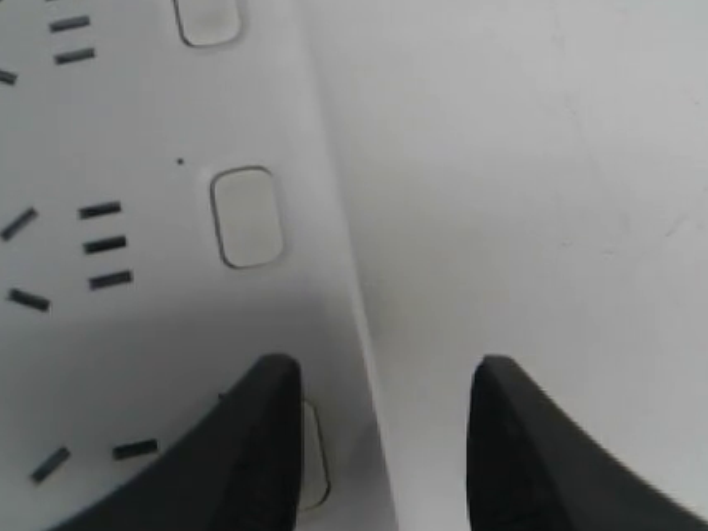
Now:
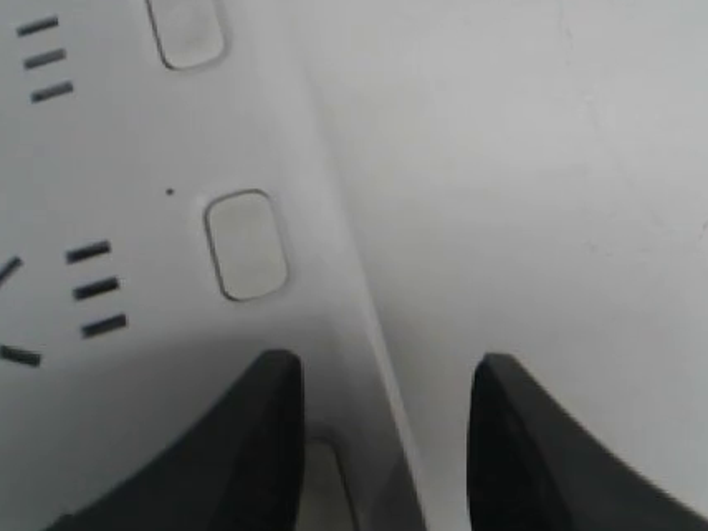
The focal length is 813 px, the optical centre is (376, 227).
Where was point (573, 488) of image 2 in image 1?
on the gripper
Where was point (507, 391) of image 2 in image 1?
on the gripper
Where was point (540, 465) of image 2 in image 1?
on the gripper
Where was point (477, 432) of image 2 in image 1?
on the gripper
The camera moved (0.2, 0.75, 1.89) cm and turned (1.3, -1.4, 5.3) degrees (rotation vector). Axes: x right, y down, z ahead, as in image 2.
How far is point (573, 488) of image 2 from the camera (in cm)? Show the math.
In image 1: it moves with the camera, so can't triangulate
Depth by eye ≈ 8.0 cm
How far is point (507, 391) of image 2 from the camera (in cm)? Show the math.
In image 1: it moves with the camera, so can't triangulate
Depth by eye ≈ 10.3 cm
